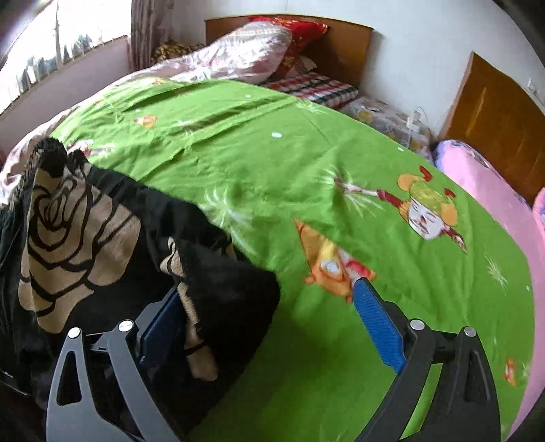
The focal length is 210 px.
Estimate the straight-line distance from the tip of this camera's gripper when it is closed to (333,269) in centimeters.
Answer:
4.0

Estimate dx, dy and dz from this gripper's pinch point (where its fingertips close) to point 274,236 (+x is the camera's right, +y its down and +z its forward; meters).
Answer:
(0.000, -0.029, 0.016)

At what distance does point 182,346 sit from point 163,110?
34.3cm

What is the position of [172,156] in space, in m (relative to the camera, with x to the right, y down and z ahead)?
(-0.103, -0.070, 0.190)

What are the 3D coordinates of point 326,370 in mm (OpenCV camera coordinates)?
(30, 82, 96)

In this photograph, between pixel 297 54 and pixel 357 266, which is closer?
pixel 357 266

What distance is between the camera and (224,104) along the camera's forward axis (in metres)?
0.286

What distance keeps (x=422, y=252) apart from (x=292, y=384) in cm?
14.9

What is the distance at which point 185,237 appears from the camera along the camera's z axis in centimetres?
10.0

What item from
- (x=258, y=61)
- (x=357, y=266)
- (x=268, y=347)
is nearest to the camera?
(x=268, y=347)

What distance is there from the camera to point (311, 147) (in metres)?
0.224

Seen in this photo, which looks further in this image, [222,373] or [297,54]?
[297,54]

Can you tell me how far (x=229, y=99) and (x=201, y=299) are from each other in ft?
1.095

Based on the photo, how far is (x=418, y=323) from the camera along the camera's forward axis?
2.52 inches

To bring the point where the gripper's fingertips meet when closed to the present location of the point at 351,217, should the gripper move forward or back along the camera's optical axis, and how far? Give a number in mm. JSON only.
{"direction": "forward", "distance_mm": 36}

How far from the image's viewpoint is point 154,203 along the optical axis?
117mm

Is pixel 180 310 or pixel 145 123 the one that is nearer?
pixel 180 310

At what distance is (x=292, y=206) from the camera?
16.5 cm

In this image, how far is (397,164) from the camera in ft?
0.756

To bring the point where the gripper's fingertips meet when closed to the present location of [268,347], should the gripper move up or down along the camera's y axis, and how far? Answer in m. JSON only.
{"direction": "down", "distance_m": 0.032}

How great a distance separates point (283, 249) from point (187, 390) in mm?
106

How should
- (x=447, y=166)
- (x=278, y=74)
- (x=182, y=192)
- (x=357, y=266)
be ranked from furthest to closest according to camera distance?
(x=278, y=74) → (x=447, y=166) → (x=182, y=192) → (x=357, y=266)

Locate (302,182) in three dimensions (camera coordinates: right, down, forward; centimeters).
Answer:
(2.7, -3.9, 18.5)

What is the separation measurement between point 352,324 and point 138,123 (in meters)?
0.357

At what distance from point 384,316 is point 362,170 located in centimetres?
17.4

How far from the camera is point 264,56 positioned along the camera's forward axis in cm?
77.7

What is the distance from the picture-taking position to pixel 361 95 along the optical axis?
1097 millimetres
